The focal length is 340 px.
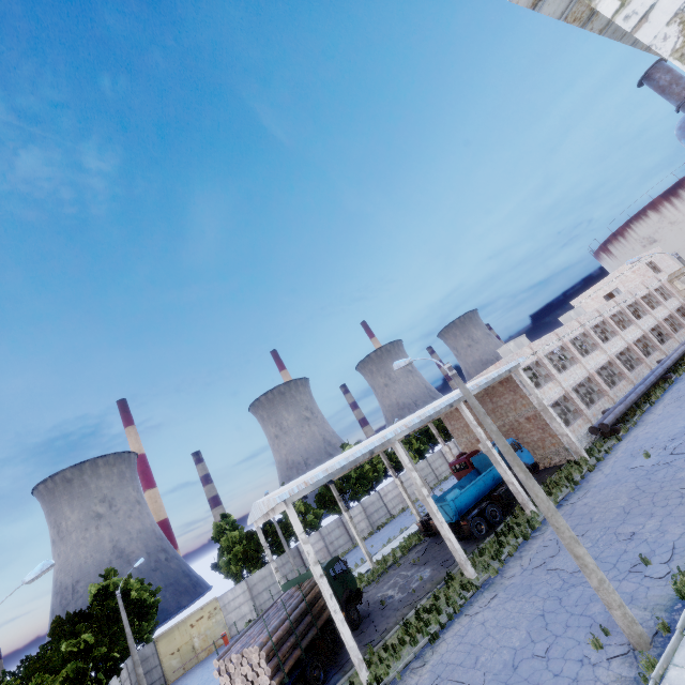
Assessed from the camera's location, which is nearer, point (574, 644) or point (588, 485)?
point (574, 644)

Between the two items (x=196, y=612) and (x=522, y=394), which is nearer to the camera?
(x=522, y=394)

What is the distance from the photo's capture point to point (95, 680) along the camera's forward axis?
83.4ft

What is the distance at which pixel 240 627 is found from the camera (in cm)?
3378

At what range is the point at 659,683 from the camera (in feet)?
26.3

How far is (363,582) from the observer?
26.7m

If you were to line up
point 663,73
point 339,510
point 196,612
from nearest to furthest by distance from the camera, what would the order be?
point 663,73
point 196,612
point 339,510

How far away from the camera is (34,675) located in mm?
24234

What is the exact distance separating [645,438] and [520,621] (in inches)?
652

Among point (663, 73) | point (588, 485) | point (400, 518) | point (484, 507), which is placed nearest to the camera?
point (663, 73)

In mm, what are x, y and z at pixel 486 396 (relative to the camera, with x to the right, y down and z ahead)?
(12911, 4848, 30719)

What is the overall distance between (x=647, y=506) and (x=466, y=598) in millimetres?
8975

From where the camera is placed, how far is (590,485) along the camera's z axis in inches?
795

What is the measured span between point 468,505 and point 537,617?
10.5 m

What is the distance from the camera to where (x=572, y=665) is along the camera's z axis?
9766 mm

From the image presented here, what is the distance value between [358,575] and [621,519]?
20359mm

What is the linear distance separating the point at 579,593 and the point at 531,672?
11.7 ft

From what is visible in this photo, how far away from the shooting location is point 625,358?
169 feet

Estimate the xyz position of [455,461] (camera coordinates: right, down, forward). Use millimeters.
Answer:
(10215, 10796, 30984)

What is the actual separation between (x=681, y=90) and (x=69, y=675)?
151 ft

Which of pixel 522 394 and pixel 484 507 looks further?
pixel 522 394

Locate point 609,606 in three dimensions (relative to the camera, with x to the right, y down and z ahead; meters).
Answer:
(7.30, 7.22, 9.37)

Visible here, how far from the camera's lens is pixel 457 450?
5203 cm
